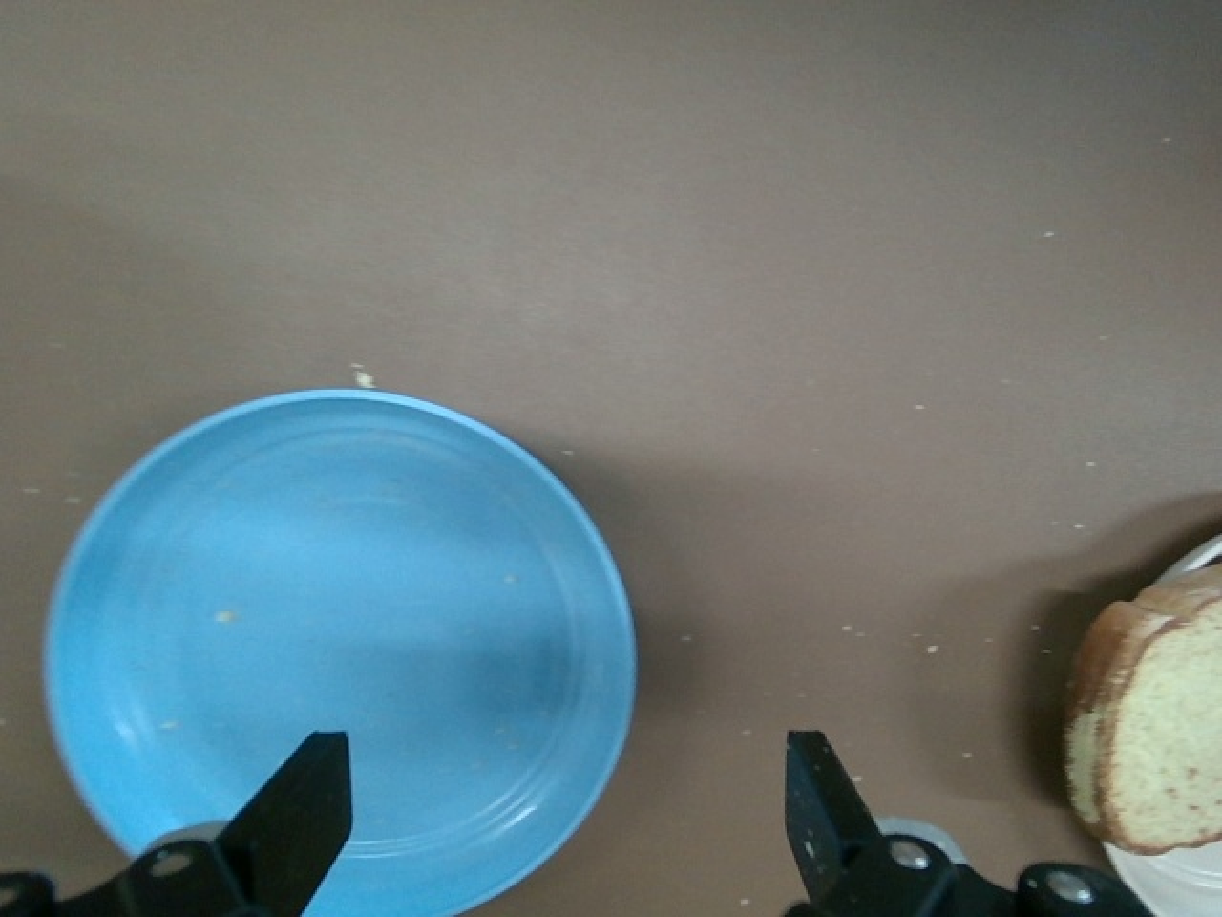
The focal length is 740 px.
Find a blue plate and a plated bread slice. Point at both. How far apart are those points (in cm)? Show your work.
Blue plate: at (346, 631), depth ≈ 27.5 cm
Plated bread slice: at (1154, 726), depth ≈ 27.1 cm
Gap in the image plane ≈ 30.2 cm
Depth gap = 27.5 - 27.1 = 0.4 cm
Straight-line distance = √(gap in the image plane² + depth gap²) = √(30.2² + 0.4²) = 30.2 cm
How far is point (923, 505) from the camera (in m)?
0.30
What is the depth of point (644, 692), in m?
0.30
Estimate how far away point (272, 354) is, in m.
0.27
